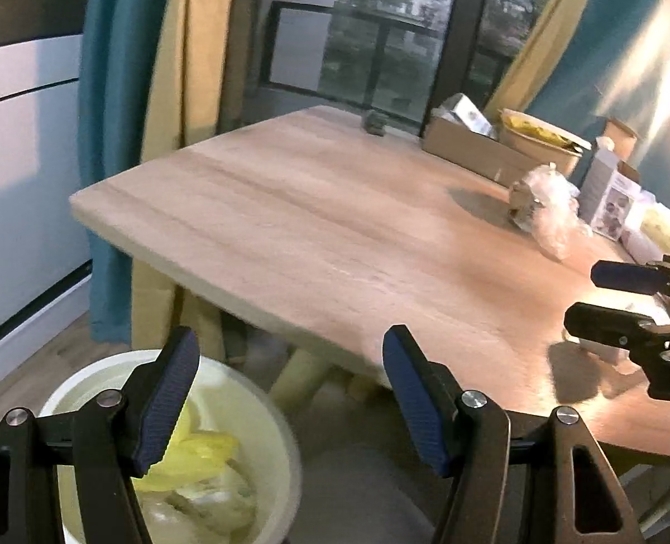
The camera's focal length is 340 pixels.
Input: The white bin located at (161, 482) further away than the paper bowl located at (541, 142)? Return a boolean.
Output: false
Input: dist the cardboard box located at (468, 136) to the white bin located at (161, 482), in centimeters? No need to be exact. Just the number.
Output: 64
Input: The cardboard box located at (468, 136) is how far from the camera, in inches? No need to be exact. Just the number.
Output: 20
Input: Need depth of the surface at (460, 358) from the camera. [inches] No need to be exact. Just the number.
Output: 8
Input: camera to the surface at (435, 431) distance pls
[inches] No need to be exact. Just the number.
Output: 3
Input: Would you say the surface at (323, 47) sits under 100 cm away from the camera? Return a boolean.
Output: false
